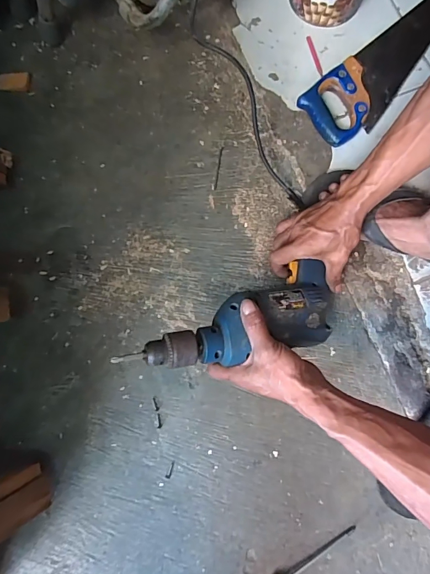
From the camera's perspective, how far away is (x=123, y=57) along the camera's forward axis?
647 mm

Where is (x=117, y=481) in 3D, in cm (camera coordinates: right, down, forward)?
(-13.0, 26.2, 58.0)

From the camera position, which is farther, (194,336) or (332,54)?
(332,54)

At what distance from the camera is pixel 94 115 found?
633mm

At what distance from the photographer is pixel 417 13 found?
2.043ft

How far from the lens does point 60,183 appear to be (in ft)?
2.041

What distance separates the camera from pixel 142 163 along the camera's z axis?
24.55 inches

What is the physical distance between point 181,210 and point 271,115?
0.733 ft

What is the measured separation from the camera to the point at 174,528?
567mm

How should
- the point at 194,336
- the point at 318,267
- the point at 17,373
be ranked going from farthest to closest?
the point at 17,373
the point at 318,267
the point at 194,336

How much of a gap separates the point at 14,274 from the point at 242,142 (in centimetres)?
40.6

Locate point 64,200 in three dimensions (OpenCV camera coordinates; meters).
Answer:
(-0.230, -0.137, 0.619)

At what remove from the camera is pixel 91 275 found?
2.002 feet

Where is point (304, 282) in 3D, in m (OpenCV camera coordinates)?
(0.127, -0.008, 0.538)

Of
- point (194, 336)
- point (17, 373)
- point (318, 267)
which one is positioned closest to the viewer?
point (194, 336)

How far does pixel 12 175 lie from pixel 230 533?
1.994 ft

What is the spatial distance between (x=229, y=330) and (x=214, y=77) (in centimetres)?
44.8

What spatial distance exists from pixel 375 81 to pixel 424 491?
1.934ft

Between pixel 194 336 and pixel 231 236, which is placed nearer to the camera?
pixel 194 336

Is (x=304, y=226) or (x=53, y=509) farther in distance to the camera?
(x=53, y=509)

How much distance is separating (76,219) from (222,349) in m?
0.319

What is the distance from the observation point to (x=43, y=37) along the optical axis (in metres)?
0.650

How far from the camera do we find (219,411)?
58.1 cm
